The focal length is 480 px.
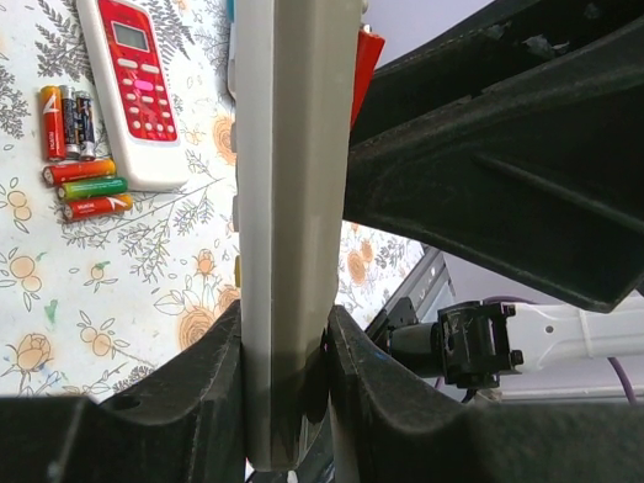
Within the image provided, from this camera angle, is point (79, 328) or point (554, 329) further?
point (554, 329)

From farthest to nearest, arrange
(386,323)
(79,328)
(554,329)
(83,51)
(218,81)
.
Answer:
(386,323), (554,329), (218,81), (83,51), (79,328)

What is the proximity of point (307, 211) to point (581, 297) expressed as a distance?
0.261 ft

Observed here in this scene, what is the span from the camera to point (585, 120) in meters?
0.107

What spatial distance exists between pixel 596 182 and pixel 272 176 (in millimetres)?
79

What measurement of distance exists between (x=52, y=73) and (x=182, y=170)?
0.320 ft

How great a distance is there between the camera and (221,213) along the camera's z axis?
14.98 inches

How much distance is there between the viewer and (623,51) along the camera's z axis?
10.1 centimetres

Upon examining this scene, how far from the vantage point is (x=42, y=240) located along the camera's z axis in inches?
9.92

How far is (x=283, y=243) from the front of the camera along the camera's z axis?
90 millimetres

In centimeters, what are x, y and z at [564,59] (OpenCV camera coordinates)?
(5.1, -3.9, 10.6)

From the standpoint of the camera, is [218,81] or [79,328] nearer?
[79,328]

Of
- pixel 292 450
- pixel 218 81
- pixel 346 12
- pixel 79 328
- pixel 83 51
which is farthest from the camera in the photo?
pixel 218 81

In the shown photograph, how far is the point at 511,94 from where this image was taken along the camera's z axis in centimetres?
10.5

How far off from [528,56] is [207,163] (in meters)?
0.289

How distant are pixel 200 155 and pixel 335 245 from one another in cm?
29.7

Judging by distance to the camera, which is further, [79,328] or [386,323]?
[386,323]

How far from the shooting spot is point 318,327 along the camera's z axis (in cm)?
10.6

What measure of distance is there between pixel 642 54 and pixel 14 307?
0.264m

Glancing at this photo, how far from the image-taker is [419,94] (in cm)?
13.4

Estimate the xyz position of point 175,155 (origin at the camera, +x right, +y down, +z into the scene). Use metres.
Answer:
(-0.101, -0.059, 0.330)

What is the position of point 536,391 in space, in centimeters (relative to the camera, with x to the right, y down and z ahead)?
(34.9, 24.4, 79.6)

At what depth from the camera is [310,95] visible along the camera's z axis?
7.9 cm
